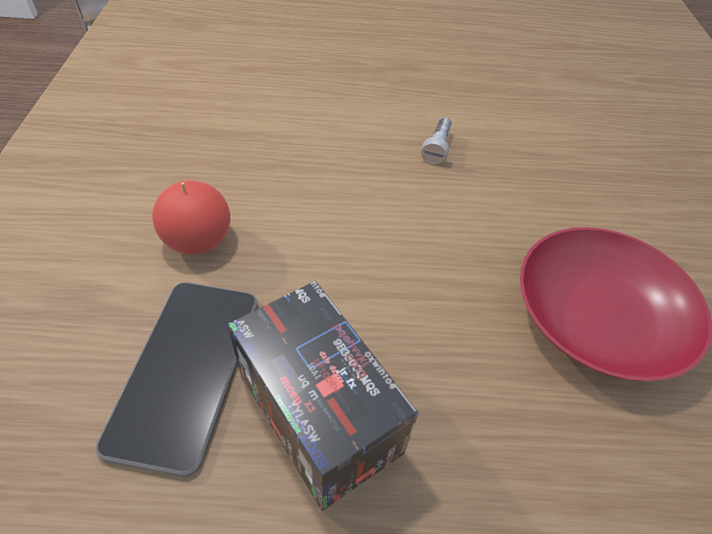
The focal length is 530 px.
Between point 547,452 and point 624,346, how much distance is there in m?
0.124

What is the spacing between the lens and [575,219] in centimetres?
54.9

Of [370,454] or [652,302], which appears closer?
[370,454]

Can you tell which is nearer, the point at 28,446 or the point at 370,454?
the point at 370,454

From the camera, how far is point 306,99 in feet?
2.162

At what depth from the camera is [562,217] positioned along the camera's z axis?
54.9 centimetres

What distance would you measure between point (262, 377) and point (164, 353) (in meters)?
0.123

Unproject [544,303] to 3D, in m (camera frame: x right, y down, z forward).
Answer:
(0.167, 0.033, 0.470)

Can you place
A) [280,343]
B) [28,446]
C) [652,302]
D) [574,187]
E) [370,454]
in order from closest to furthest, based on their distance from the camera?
[370,454] → [280,343] → [28,446] → [652,302] → [574,187]

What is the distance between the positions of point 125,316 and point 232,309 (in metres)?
0.091

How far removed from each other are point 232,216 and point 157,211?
8.6 cm

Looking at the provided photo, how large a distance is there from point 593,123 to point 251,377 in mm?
531

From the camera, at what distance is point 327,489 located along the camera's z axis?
0.329m

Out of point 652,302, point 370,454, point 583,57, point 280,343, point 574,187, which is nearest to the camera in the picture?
point 370,454

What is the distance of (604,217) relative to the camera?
55.2 cm

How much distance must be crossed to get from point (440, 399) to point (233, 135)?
0.380m

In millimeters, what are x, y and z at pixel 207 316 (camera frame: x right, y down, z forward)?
(-124, 41, 443)

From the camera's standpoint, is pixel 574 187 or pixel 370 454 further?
pixel 574 187

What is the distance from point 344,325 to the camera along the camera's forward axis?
366mm

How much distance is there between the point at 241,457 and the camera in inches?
14.96

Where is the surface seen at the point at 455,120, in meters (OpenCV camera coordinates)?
(0.121, -0.179, 0.646)

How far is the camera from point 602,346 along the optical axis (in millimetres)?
448

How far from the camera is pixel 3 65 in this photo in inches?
71.25
